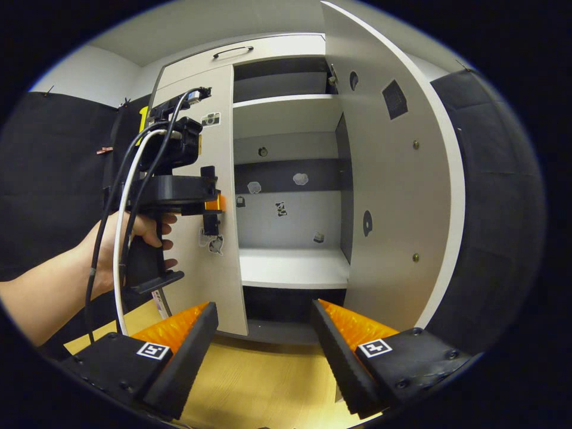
- Camera distance of point 214,85? Give it in inches. Round it. Digits only.
= 12
- How far is point 288,192 from me, looking through this camera? Give it in inches. Round it. Digits only.
= 25
- Which is nearer to the camera, would you say: point 328,296 or point 425,241?
= point 425,241
